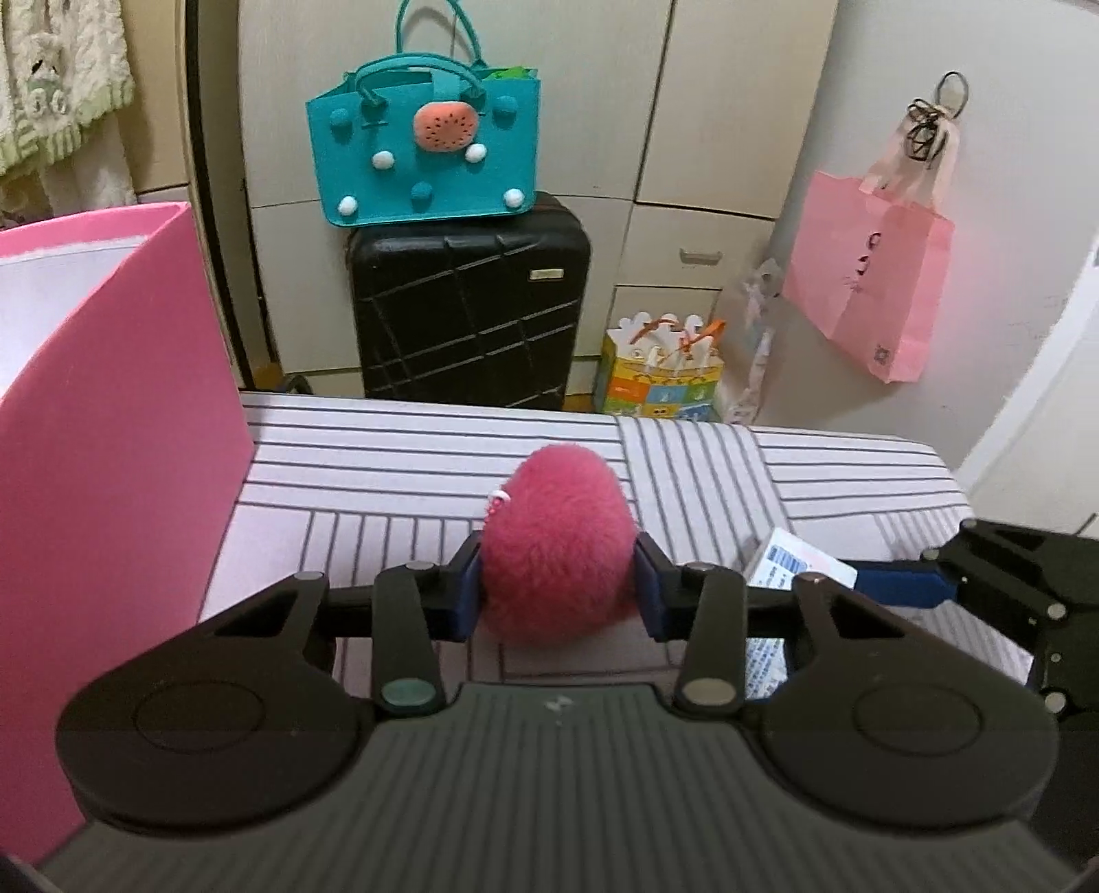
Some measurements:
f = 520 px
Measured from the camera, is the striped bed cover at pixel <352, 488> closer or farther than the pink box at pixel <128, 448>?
Farther.
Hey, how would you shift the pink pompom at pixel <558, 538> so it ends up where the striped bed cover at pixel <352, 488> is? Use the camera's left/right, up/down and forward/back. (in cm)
8 cm left / 1 cm up / 5 cm forward.
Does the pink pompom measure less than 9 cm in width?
Yep.
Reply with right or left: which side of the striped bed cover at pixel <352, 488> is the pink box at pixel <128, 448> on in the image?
Left.
